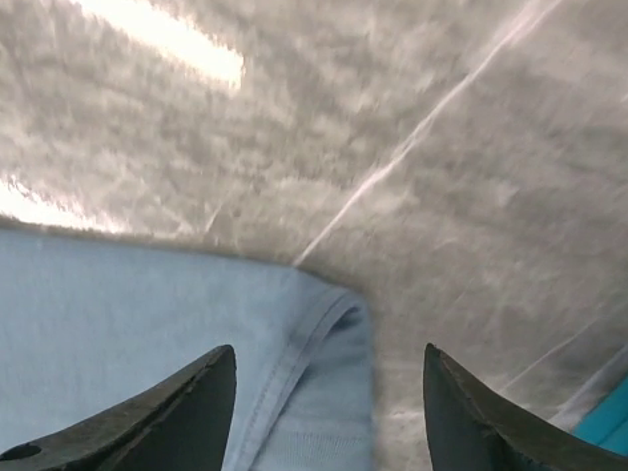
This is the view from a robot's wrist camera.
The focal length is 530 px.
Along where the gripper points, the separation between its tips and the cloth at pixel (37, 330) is 3.0 centimeters.
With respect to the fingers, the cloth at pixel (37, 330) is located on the left.
